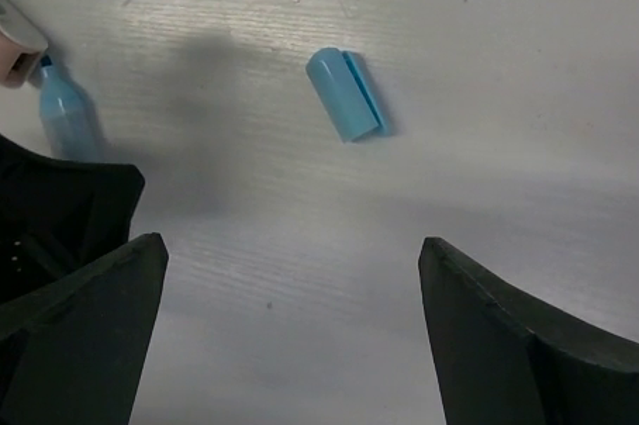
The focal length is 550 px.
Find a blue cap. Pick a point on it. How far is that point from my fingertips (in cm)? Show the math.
Where the fingertips would meet: pixel (288, 250), depth ≈ 14.9 cm
Blue cap: pixel (337, 71), depth ≈ 23.1 cm
Ahead = object depth - fingertip depth = 23.1 - 14.9 = 8.2 cm
Right of the fingertips ≈ 1.7 cm
Down from the fingertips ≈ -6.4 cm
Total distance = √(ahead² + right² + down²) = √(8.2² + 1.7² + (-6.4)²) = 10.5 cm
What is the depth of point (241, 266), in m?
0.278
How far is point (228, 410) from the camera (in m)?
0.295
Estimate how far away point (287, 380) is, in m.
0.283
